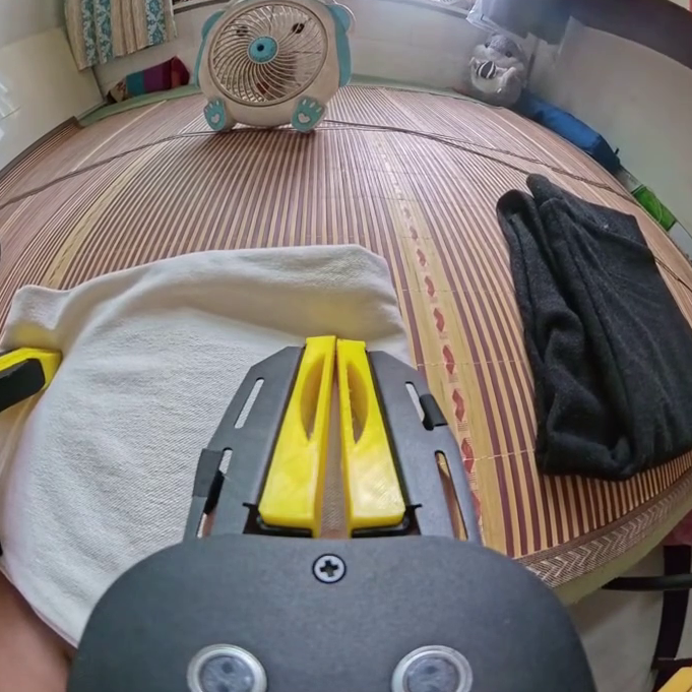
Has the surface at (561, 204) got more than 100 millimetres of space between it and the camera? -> Yes.
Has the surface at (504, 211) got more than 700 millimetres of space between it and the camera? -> No.
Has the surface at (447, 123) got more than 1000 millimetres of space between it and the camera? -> No.
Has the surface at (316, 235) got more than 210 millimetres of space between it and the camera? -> Yes.
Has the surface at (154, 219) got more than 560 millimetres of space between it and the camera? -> No.
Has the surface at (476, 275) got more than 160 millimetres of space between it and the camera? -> Yes.
